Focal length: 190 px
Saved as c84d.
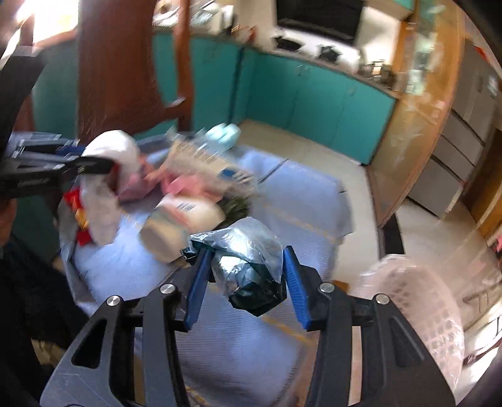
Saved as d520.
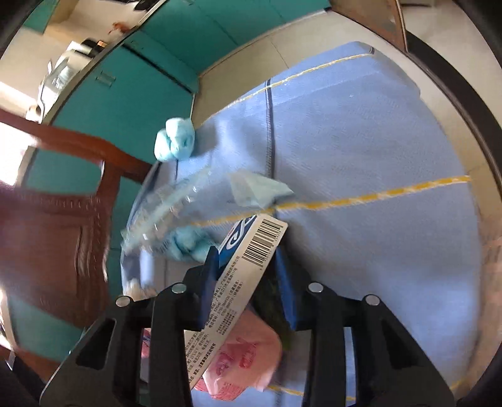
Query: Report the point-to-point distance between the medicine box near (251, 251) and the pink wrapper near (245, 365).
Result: 80 mm
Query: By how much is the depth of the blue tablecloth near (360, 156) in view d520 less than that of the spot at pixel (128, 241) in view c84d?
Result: 91 mm
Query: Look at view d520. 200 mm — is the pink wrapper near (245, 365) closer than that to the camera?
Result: yes
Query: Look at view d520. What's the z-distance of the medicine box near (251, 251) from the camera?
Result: 118 mm
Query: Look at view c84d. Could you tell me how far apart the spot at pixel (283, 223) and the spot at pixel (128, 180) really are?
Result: 210 mm
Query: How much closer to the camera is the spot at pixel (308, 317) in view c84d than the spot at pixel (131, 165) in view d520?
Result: 224 mm
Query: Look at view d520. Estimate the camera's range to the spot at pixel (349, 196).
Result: 119 mm
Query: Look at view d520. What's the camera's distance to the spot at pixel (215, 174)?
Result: 205 mm
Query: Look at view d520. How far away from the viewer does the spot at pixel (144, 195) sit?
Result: 288 mm
